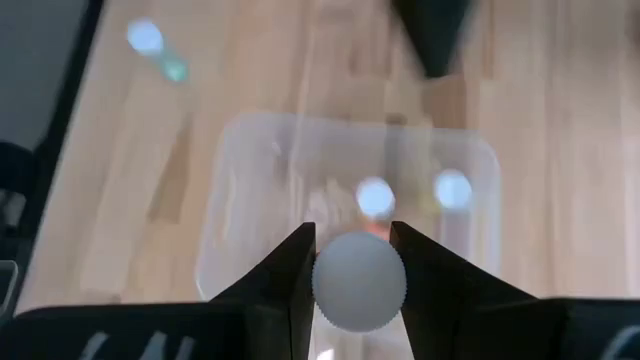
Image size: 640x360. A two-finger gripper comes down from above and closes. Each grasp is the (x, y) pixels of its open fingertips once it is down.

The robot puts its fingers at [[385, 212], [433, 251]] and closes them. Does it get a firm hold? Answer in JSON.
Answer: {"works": false, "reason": "finger_hits_object"}

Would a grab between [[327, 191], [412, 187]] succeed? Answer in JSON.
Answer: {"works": true}

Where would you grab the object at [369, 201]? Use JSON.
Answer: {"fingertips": [[348, 184], [393, 224]]}

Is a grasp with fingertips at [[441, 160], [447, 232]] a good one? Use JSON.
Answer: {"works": true}

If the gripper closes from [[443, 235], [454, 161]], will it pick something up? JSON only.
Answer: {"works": true}

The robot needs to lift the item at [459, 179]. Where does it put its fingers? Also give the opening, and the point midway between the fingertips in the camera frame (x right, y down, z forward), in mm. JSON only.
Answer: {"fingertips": [[427, 168], [454, 223]], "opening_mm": 48, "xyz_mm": [92, 13, 259]}

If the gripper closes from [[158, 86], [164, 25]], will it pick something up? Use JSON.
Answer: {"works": true}

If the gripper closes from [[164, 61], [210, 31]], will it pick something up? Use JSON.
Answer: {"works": false, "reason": "finger_hits_object"}

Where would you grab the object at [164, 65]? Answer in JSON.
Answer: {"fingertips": [[142, 72], [181, 38]]}

